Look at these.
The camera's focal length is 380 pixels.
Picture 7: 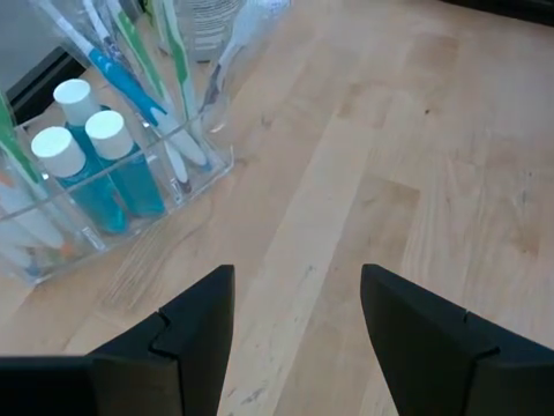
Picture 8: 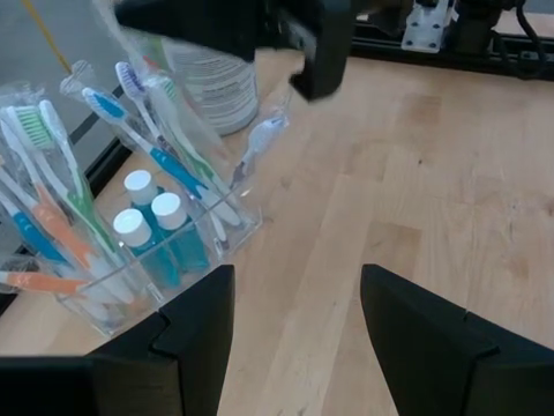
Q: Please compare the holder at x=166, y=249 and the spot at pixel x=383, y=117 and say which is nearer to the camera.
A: The holder at x=166, y=249
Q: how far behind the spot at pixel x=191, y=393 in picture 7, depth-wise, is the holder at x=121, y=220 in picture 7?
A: 0.198 metres
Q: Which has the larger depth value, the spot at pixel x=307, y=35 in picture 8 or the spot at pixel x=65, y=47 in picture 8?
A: The spot at pixel x=65, y=47 in picture 8
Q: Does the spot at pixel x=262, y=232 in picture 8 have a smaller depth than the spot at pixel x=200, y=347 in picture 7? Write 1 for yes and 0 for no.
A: 0
